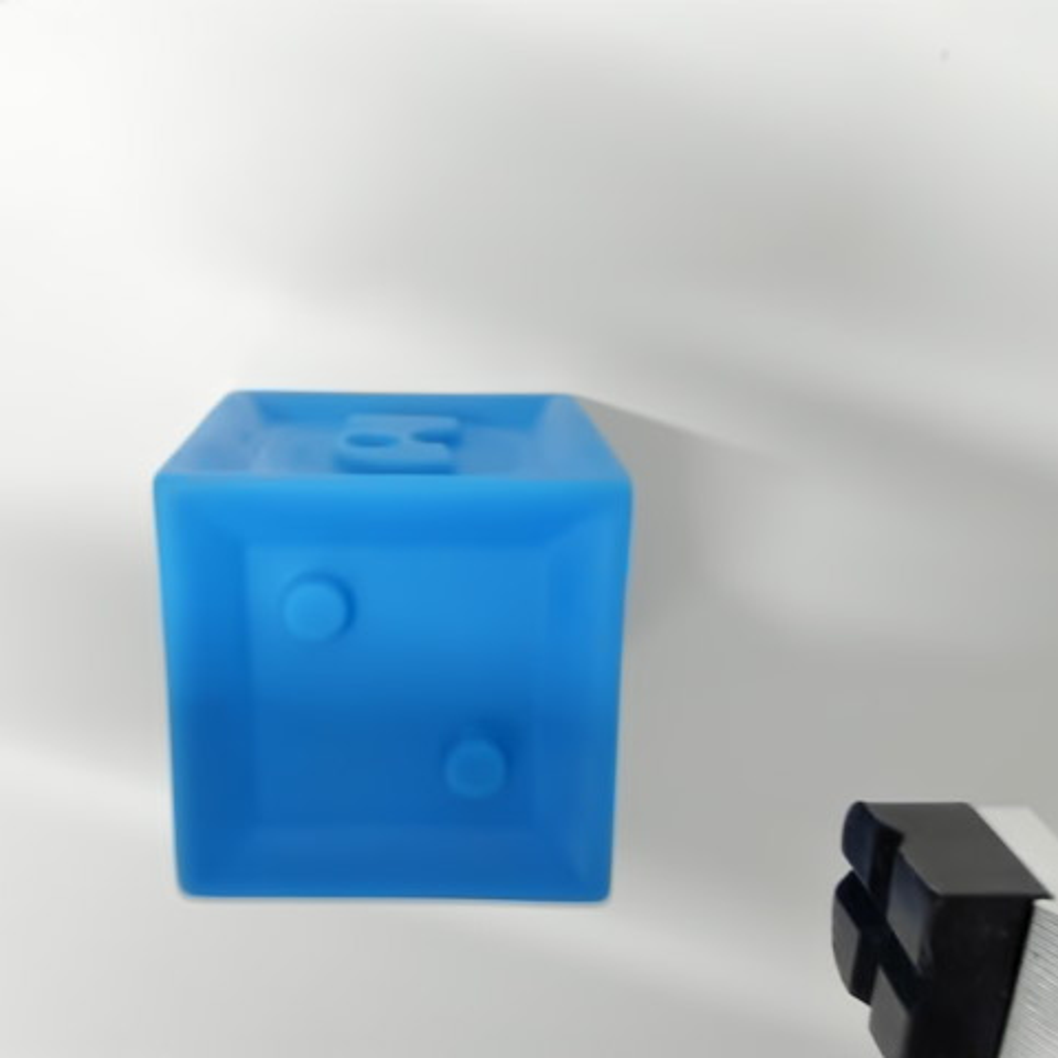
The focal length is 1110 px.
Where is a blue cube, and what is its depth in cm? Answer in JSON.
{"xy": [391, 567], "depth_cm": 12.7}
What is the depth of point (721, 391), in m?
0.171
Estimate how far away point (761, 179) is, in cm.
16.2
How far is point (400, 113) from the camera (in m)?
0.159
